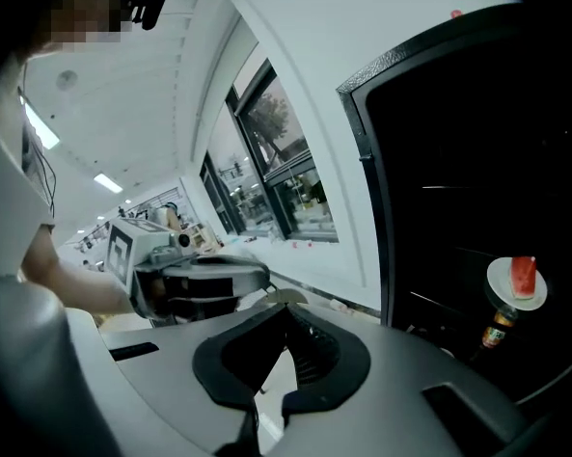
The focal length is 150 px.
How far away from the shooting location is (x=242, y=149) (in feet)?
4.816

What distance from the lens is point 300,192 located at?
1.286m

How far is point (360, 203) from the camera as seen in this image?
1.861 feet

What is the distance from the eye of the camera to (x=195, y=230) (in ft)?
12.505

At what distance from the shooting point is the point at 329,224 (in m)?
1.258

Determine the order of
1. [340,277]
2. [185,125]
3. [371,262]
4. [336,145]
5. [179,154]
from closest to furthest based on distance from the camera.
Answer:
[336,145]
[371,262]
[340,277]
[185,125]
[179,154]

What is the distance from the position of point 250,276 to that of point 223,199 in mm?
2871

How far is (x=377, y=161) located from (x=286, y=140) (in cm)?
110.6

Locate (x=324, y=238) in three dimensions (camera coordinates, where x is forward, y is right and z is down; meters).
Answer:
(1.217, 0.330, 0.086)

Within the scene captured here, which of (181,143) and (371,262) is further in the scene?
(181,143)

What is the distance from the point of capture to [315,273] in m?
1.049

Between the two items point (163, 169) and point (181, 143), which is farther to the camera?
point (163, 169)

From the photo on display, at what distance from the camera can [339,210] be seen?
2.142 feet

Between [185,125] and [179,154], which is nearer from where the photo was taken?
[185,125]

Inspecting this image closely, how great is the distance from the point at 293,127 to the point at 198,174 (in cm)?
316.9

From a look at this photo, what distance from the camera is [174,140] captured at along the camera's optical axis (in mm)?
2375

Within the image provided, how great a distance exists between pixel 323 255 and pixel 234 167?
5.209ft

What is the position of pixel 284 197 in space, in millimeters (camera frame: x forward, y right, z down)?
(1489, -19, -325)

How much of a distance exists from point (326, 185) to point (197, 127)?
261.4 cm

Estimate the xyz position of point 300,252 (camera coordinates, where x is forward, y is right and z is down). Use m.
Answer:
(1.237, 0.125, 0.204)

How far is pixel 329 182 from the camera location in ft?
2.033

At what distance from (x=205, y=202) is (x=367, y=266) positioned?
3.645 metres

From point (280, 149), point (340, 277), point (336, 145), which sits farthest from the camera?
point (280, 149)
